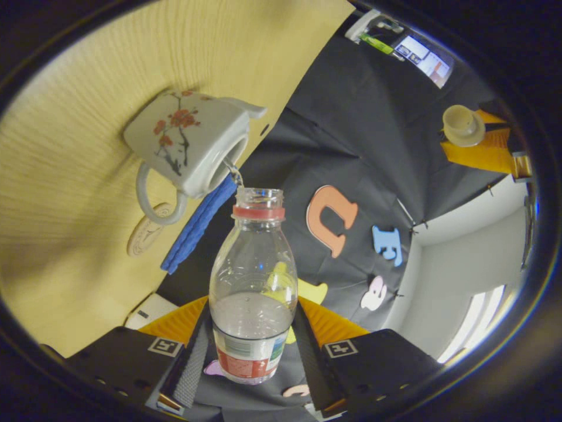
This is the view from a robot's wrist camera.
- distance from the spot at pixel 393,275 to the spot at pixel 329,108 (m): 1.289
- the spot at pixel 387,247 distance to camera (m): 1.126
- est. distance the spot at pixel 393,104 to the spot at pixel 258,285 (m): 1.146
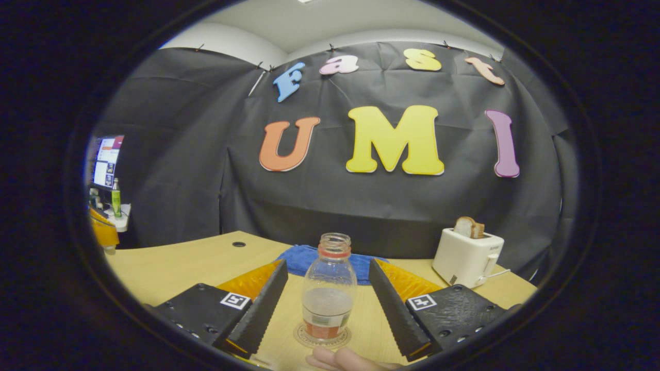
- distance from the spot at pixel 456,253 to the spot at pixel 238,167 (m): 1.080
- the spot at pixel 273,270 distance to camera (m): 0.120
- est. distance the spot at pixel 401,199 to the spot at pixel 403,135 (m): 0.265
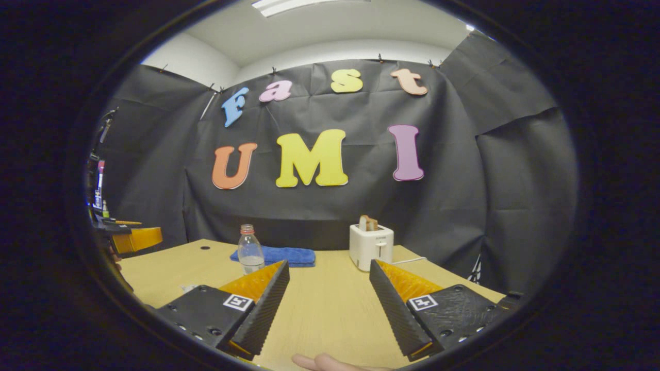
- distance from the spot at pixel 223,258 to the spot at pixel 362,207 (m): 0.665
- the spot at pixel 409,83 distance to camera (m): 0.698
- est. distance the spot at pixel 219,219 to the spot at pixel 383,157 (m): 0.994
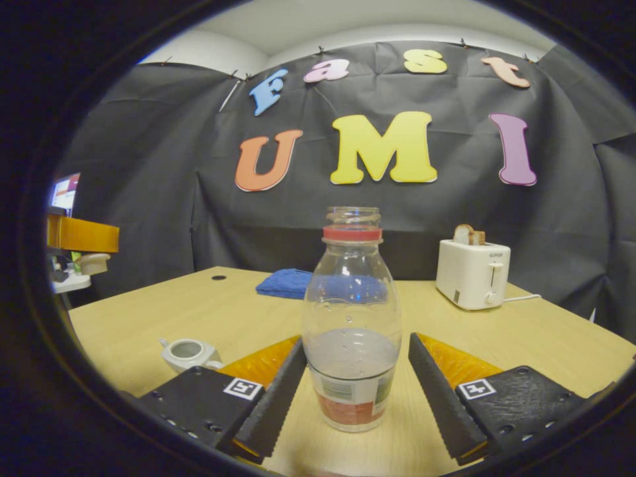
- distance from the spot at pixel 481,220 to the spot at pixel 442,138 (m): 0.334
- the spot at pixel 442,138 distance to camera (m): 0.542
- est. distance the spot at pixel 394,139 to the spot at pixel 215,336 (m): 0.779
